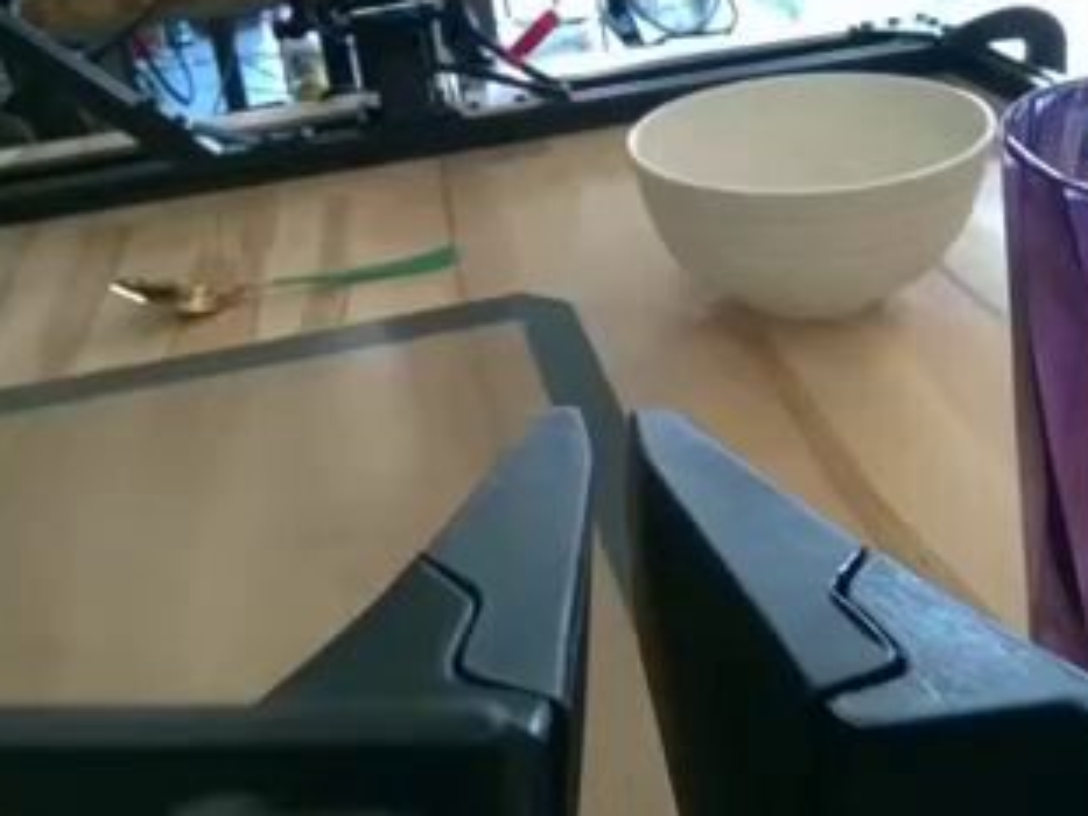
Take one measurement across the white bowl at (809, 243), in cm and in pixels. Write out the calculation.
Real size ≈ 12.9 cm
Opposite edges: (645, 196), (974, 196)
Apparent size = 974 − 645 = 329 px
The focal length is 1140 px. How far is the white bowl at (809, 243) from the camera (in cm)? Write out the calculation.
Distance from the camera = focal length × real size / apparent size = 1140 × 12.9 / 329 = 44.7 cm
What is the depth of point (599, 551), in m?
0.358
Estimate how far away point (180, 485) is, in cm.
42.3
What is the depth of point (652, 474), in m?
0.092
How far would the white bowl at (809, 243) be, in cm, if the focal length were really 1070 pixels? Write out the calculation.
Distance from the camera = focal length × real size / apparent size = 1070 × 12.9 / 329 = 42.0 cm
